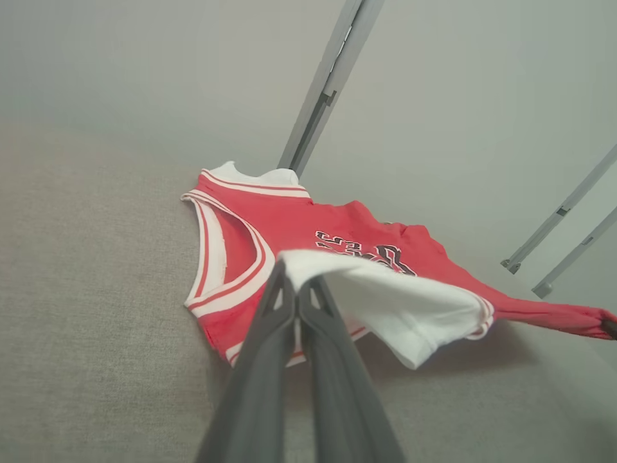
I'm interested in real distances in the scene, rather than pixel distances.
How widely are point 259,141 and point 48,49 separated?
40.5 centimetres

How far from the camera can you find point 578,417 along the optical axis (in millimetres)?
336

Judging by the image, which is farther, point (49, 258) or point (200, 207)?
point (200, 207)

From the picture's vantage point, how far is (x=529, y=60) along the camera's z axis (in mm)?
777

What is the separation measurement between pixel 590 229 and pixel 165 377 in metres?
1.354

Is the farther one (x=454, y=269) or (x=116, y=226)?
(x=454, y=269)

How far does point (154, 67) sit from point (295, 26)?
0.910 feet

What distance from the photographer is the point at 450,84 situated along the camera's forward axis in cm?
76.4

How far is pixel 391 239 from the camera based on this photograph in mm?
409

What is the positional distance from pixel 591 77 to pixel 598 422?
920mm

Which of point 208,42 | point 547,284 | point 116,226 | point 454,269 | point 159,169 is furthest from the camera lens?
point 547,284

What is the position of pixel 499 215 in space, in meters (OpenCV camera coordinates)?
(0.641, -0.055, 1.056)

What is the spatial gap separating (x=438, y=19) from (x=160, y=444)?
84.4cm

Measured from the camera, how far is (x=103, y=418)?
0.147 metres

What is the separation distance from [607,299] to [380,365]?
1134 millimetres

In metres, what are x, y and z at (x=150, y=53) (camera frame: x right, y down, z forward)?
(-0.286, -0.324, 0.570)

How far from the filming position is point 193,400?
6.79 inches

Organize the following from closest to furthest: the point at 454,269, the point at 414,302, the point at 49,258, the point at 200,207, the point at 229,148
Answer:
the point at 414,302
the point at 49,258
the point at 200,207
the point at 454,269
the point at 229,148

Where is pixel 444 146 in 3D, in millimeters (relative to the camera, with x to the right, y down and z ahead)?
(367, -227, 857)

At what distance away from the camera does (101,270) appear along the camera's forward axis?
20.9cm

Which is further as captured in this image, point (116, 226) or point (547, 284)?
point (547, 284)

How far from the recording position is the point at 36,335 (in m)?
0.159

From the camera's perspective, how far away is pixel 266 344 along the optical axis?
0.071 m
